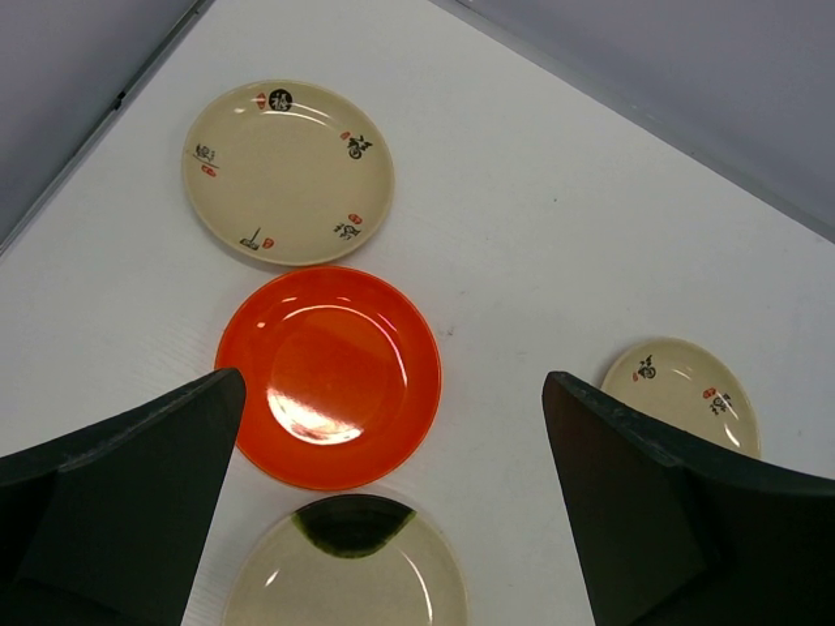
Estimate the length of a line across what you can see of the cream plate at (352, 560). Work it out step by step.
Physical span ≈ 13.1 cm
Edge pixels: (248, 560), (453, 560)
Span in pixels = 453 - 248 = 205 px
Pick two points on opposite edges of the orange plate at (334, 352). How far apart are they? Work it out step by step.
Physical span ≈ 15.1 cm
Edge pixels: (302, 270), (361, 484)
Span in pixels = sqrt((361 - 302)^2 + (484 - 270)^2) = 222 px
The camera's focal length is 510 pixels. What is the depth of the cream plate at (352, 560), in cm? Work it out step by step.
Distance = focal length * physical span / span in pixels = 510 * 13.1 / 205 = 32.6 cm
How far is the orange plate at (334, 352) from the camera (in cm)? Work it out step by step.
Distance = focal length * physical span / span in pixels = 510 * 15.1 / 222 = 34.7 cm
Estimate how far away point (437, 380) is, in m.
0.36
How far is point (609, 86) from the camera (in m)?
0.51
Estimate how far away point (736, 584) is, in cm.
6.4
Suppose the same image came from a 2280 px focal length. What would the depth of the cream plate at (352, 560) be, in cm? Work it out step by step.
Distance = focal length * physical span / span in pixels = 2280 * 13.1 / 205 = 145.7 cm
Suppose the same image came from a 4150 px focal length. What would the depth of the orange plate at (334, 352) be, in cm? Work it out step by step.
Distance = focal length * physical span / span in pixels = 4150 * 15.1 / 222 = 282.3 cm
